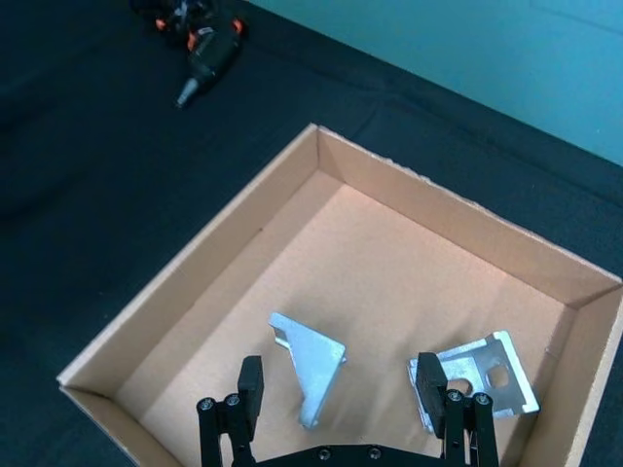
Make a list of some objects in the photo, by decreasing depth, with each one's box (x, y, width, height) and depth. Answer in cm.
- black screwdriver tool: [176, 18, 69, 90]; 32.2 cm
- cardboard box: [58, 126, 565, 341]; 25.1 cm
- square metal bracket: [408, 331, 131, 102]; 19.9 cm
- triangular metal bracket: [269, 312, 78, 117]; 17.7 cm

